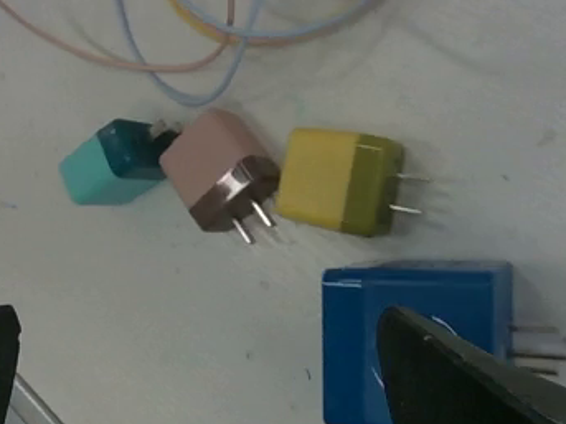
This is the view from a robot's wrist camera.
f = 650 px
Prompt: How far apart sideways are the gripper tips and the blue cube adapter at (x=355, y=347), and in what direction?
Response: Right 2.2 in

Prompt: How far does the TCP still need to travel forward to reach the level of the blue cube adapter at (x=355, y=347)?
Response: Approx. 1.5 in

